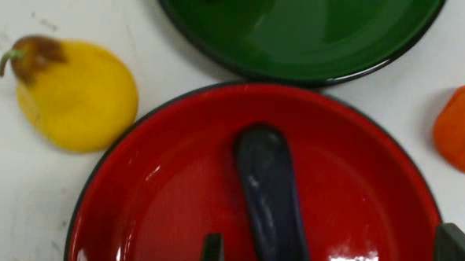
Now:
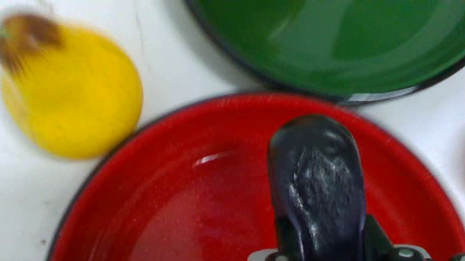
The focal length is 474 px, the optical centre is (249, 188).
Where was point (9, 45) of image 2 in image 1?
[22, 64]
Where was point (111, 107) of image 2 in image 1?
[110, 106]
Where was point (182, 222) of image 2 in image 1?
[179, 199]
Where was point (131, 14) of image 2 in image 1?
[123, 23]
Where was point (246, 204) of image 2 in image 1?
[233, 181]
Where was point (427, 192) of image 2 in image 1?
[386, 158]
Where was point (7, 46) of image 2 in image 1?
[20, 65]
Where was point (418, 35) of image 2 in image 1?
[376, 20]
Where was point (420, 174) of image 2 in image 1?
[378, 143]
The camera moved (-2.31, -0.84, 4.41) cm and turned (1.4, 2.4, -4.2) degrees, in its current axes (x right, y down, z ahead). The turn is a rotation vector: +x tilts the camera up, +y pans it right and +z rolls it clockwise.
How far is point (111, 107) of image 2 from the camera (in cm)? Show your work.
Match in image 1: (110, 106)
Lens distortion: small
Corrected for the turn = (110, 106) rotated by (-1.4, -2.4, 4.2) degrees = (95, 106)
Parallax in x = 95 - 111 = -16 px
Pixels from centre = 95 - 249 = -154 px
Depth = (focal length * move right - pixels from centre * move ahead) / parallax = (474 * (-2.31) - (-154) * 4.41) / (-16) = (-1094.94 - (-679.14)) / (-16) = -415.8 / (-16) = 26.0 cm
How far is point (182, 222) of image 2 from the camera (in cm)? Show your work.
Match in image 1: (179, 199)
Lens distortion: small
Corrected for the turn = (179, 199) rotated by (-1.4, -2.4, 4.2) degrees = (157, 205)
Parallax in x = 157 - 182 = -25 px
Pixels from centre = 157 - 249 = -92 px
Depth = (focal length * move right - pixels from centre * move ahead) / parallax = (474 * (-2.31) - (-92) * 4.41) / (-25) = (-1094.94 - (-405.72)) / (-25) = -689.22 / (-25) = 27.6 cm
